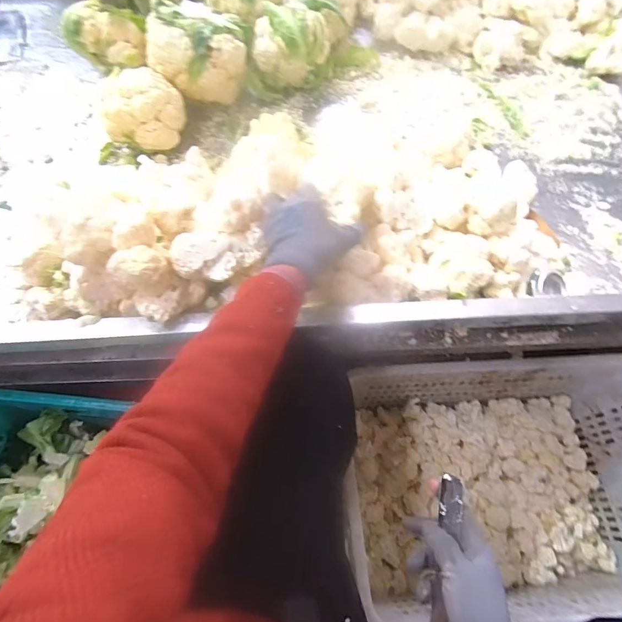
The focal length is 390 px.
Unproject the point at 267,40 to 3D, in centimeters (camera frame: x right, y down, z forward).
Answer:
(-8.3, -50.6, 73.3)

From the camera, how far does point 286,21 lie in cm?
70.2

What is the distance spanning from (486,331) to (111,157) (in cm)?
73.0

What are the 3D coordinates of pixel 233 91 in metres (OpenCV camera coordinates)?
(-0.150, -0.424, 0.754)

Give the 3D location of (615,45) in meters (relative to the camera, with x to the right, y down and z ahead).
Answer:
(0.627, -0.548, 0.838)

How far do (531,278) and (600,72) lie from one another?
61.0 cm

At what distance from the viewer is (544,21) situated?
33.67 inches

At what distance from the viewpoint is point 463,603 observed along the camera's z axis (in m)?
0.35

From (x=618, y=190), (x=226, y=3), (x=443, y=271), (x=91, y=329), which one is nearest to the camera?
(x=91, y=329)

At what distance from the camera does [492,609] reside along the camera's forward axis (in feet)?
1.14

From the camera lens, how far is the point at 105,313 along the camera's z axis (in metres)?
0.52

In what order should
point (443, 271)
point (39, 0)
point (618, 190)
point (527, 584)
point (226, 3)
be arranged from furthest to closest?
point (39, 0) > point (226, 3) > point (618, 190) > point (527, 584) > point (443, 271)

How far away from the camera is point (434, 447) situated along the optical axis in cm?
77.5

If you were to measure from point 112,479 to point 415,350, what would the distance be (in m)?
0.43

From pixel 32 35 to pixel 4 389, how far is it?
2.799 ft

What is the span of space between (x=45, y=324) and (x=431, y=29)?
94.4 cm

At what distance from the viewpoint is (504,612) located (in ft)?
1.13

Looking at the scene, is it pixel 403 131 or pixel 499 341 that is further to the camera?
pixel 403 131

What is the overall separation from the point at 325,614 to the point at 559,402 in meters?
0.68

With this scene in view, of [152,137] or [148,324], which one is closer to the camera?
[148,324]

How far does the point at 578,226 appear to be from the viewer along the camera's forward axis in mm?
691

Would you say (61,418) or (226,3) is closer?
(61,418)

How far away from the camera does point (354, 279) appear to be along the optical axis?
20.64 inches
